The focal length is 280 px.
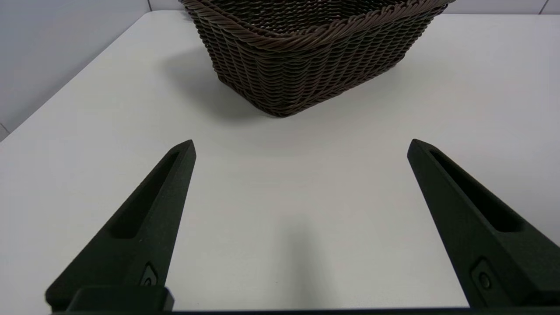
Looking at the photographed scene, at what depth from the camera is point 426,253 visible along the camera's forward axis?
7.71 inches

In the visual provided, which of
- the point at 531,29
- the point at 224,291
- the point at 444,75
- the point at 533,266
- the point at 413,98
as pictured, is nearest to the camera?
the point at 533,266

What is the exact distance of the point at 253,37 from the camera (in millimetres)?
217

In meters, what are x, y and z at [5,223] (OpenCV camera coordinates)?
(-0.215, 0.048, 0.216)

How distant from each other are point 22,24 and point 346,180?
0.398 m

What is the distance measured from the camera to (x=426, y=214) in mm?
219

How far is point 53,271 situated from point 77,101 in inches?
9.36

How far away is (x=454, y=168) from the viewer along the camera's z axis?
0.323 feet

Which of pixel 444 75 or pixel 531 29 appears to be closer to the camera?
pixel 444 75

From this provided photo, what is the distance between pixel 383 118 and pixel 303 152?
10.7 centimetres

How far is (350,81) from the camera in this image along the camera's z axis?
0.344m

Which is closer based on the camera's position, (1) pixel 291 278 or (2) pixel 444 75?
(1) pixel 291 278

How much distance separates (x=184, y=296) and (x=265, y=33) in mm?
195

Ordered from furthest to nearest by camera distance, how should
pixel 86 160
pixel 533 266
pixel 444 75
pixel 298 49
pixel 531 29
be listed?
1. pixel 531 29
2. pixel 444 75
3. pixel 86 160
4. pixel 298 49
5. pixel 533 266

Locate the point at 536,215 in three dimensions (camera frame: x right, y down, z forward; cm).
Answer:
(19.7, 4.2, 21.8)

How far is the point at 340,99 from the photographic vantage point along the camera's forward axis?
0.343 m

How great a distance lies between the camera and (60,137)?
0.961 ft

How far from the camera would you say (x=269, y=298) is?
0.175 m

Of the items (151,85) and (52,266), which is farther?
(151,85)

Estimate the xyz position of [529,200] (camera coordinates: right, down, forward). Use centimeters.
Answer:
(20.1, 3.2, 22.9)

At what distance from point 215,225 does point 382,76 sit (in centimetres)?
30.3

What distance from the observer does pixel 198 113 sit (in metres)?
0.322

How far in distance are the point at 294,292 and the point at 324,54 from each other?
19.5cm
